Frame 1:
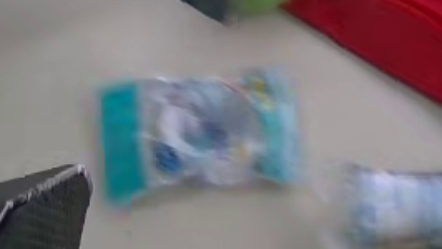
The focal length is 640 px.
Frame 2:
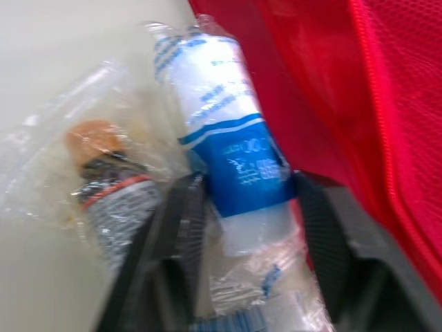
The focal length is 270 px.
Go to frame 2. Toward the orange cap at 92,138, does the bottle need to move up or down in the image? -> up
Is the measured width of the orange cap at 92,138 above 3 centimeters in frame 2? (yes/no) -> no
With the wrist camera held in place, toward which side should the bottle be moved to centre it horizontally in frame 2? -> right
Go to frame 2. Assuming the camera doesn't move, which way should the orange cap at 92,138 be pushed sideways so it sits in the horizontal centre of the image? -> right
